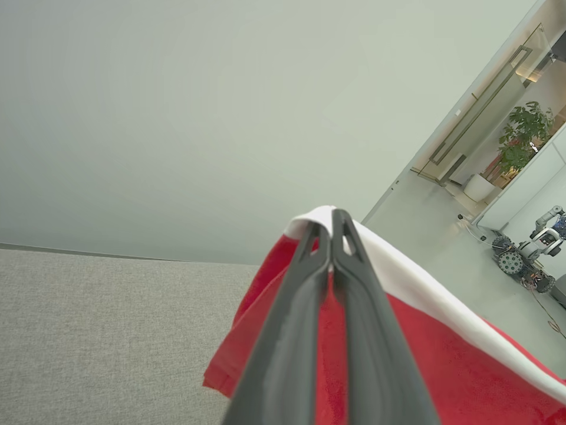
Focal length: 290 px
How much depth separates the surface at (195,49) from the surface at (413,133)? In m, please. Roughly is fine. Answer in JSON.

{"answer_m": 0.23}

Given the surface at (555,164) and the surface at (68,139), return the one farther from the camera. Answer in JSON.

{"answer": "surface at (555,164)"}

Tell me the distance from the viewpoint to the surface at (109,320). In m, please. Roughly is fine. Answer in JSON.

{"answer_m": 0.29}

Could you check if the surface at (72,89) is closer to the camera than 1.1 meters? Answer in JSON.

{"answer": true}

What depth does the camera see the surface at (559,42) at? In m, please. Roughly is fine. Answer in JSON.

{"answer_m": 2.71}

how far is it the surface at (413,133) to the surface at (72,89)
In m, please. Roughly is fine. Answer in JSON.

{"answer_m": 0.69}

